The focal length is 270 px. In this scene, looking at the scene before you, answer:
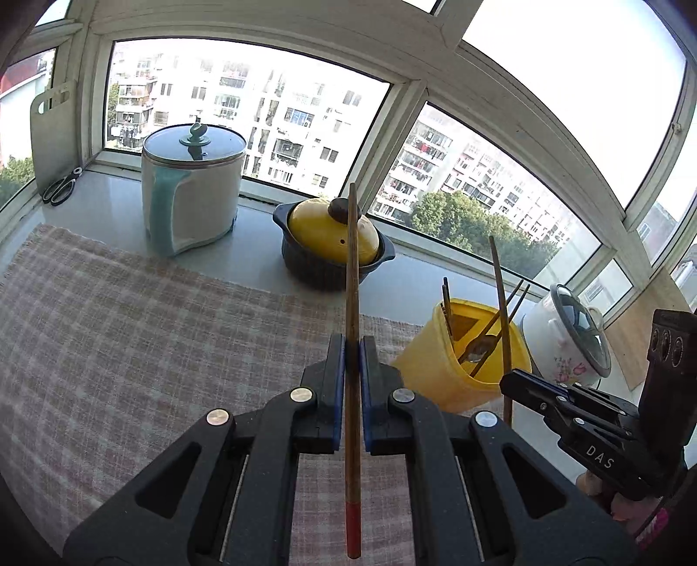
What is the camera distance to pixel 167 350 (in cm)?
25.2

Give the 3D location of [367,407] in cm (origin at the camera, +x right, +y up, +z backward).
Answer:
(0.6, -4.2, -7.8)

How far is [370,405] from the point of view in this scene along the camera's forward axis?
0.078 meters

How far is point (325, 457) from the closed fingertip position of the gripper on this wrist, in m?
0.201

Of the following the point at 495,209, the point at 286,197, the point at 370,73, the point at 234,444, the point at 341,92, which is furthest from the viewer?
the point at 495,209

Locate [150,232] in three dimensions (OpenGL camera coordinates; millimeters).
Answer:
(-251, 54, -268)

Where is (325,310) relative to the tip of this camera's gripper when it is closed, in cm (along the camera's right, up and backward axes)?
(-3.6, -1.6, -25.6)

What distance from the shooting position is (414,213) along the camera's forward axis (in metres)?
0.595

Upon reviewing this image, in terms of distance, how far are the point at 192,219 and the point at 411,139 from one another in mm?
414

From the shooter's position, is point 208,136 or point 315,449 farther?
point 208,136

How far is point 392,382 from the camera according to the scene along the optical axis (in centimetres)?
8.8

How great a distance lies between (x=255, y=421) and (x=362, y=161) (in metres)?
0.484

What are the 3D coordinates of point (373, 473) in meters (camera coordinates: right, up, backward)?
(0.027, -0.227, -0.246)

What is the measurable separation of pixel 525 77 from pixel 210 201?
2.092 ft

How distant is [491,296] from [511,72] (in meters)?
0.550

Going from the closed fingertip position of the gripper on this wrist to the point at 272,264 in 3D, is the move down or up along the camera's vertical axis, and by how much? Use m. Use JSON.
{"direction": "up", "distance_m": 0.051}

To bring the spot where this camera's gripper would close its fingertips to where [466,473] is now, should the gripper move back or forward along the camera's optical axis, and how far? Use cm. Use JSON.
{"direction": "back", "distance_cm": 7.3}

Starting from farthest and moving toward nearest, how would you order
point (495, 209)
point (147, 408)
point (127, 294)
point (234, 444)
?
point (495, 209), point (127, 294), point (147, 408), point (234, 444)

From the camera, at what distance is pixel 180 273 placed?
1.073ft

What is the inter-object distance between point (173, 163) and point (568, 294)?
2.696 feet

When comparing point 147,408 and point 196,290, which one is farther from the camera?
point 196,290

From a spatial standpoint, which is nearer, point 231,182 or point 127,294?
point 127,294

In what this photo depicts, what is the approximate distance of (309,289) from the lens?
410mm

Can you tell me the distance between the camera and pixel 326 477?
8.94 inches

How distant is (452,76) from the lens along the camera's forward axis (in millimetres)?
324

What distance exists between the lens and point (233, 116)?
42.1 cm

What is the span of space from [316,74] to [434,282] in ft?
1.582
